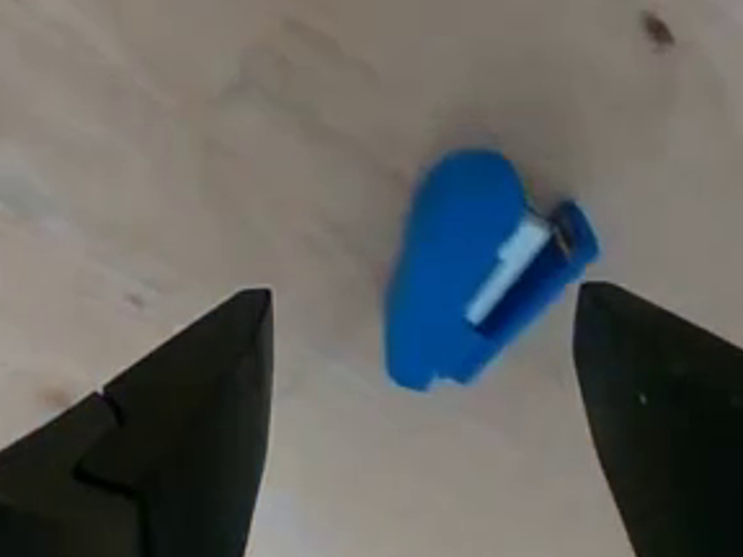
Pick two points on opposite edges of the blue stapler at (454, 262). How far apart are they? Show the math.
Physical span ≈ 2.5 cm
Edges: (409, 217), (520, 328)
Span in the image = sqrt((520 - 409)^2 + (328 - 217)^2) = 157 px
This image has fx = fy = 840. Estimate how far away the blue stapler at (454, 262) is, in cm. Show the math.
Depth = focal length * physical span / span in the image = 840 * 2.5 / 157 = 13.4 cm
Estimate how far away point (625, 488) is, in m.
0.091
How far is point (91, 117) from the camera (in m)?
0.141
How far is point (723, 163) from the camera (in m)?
0.136
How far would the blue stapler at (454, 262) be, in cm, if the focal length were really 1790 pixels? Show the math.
Depth = focal length * physical span / span in the image = 1790 * 2.5 / 157 = 28.5 cm
